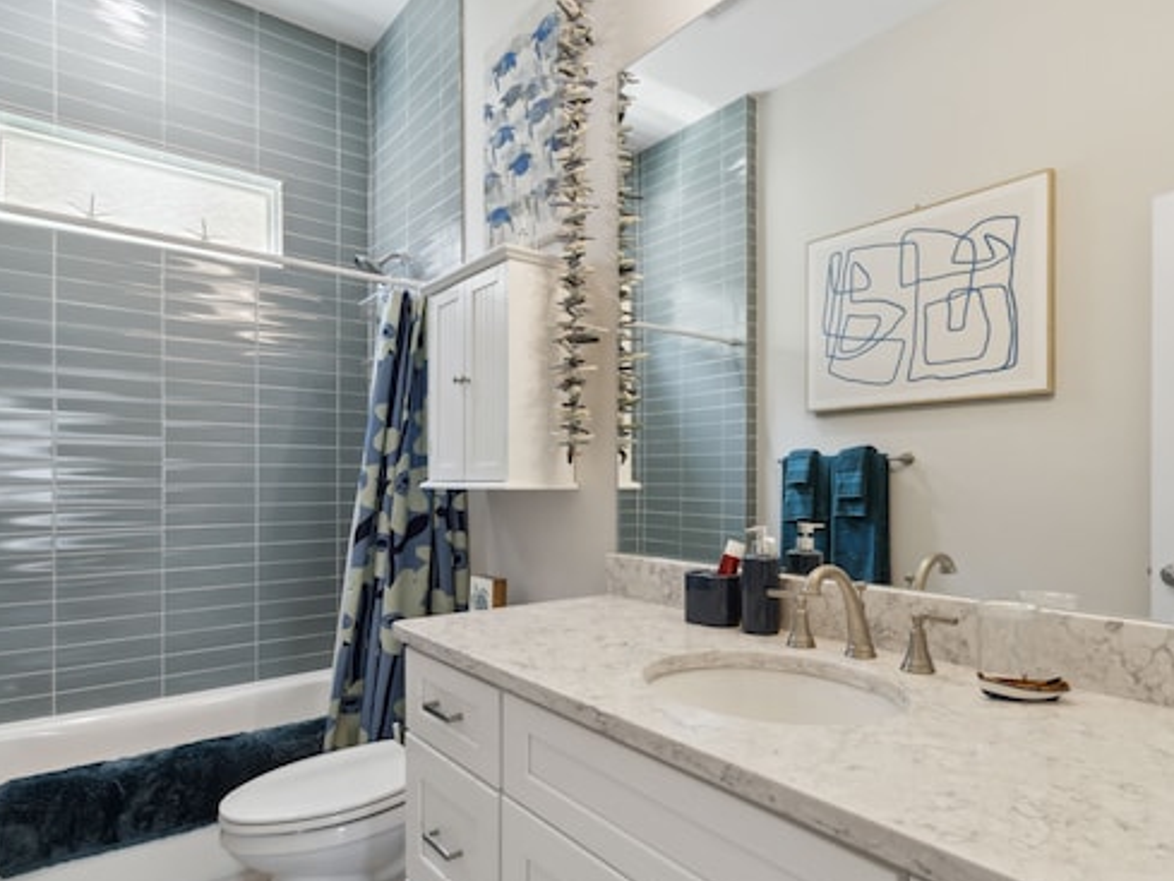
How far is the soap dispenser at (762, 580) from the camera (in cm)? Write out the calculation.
Opposite edges: (761, 526), (760, 635)
True size ≈ 19.3 cm
Apparent size = √((761 - 760)² + (635 - 526)²) = 109 px
Focal length ≈ 710 px
Distance from the camera = focal length · true size / apparent size = 710 · 19.3 / 109 = 125.7 cm
